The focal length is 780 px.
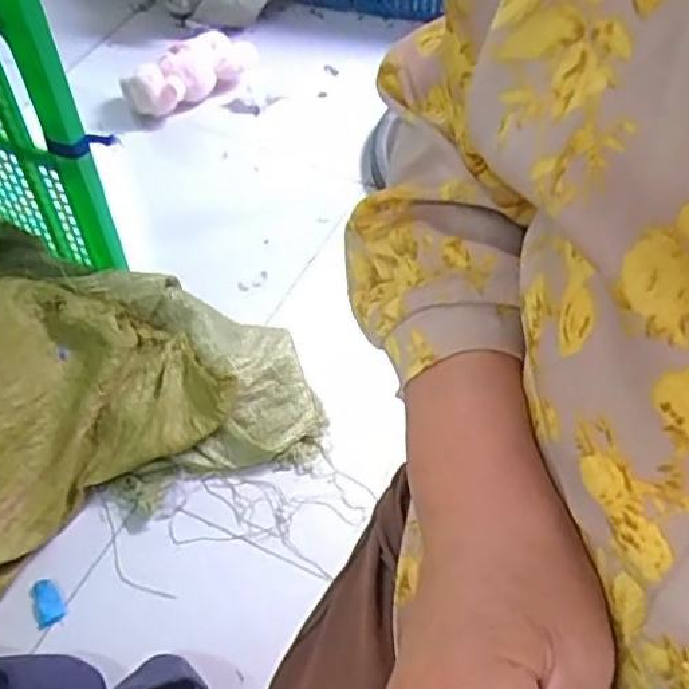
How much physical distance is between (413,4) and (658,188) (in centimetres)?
147.7

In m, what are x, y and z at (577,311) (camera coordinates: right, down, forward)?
(0.067, -0.009, 0.224)

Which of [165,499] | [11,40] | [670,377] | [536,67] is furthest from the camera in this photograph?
[165,499]

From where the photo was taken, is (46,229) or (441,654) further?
(46,229)

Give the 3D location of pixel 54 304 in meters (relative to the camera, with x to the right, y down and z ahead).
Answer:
(-0.351, -0.046, 0.955)

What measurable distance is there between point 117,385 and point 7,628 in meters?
0.289

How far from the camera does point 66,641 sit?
0.814 meters

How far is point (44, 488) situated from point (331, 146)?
78.5cm

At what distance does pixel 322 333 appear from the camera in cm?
113.2

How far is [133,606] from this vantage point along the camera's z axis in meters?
0.845

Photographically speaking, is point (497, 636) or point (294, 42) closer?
point (497, 636)

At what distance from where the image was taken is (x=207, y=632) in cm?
82.5

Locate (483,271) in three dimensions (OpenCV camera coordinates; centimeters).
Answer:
(5.5, -2.9, 31.0)

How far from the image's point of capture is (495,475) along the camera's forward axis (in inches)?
10.34

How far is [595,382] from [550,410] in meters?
0.030

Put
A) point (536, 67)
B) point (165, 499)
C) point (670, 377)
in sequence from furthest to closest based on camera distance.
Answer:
point (165, 499)
point (536, 67)
point (670, 377)

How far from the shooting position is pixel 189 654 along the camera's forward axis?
81.0 cm

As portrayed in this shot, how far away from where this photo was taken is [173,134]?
1357 millimetres

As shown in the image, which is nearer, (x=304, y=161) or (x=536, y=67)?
(x=536, y=67)

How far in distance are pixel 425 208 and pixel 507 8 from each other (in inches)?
5.08

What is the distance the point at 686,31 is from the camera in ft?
0.620

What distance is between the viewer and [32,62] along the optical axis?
0.802 meters

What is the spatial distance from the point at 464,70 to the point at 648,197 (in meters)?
0.103
